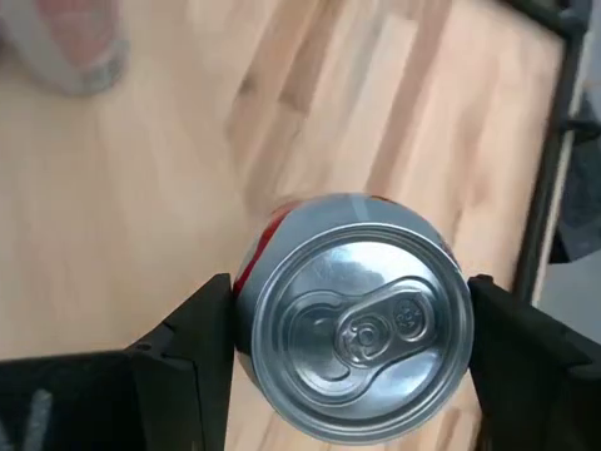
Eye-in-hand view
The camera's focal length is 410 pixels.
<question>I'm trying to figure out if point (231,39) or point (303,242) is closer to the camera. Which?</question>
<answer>Point (303,242).</answer>
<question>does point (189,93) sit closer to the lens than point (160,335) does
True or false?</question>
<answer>False.</answer>
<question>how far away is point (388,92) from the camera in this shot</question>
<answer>50.4 cm.</answer>
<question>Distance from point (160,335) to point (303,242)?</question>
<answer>3.5 cm.</answer>
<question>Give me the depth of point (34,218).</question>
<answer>25.1 cm.</answer>
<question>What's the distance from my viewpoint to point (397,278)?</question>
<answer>9.2 cm.</answer>
